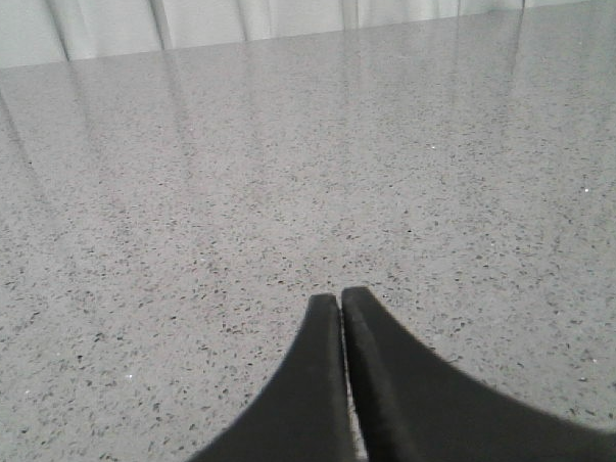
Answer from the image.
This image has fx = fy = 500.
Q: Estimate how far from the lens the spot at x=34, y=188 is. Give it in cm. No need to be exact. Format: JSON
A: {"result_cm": 36}
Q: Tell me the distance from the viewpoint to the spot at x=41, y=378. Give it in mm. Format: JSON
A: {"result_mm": 209}
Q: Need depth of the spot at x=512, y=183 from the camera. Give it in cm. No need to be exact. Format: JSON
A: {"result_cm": 30}
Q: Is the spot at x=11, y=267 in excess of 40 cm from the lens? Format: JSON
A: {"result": false}
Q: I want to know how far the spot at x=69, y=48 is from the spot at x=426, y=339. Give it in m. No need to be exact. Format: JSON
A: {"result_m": 0.65}
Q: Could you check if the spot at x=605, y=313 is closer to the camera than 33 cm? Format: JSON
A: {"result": true}
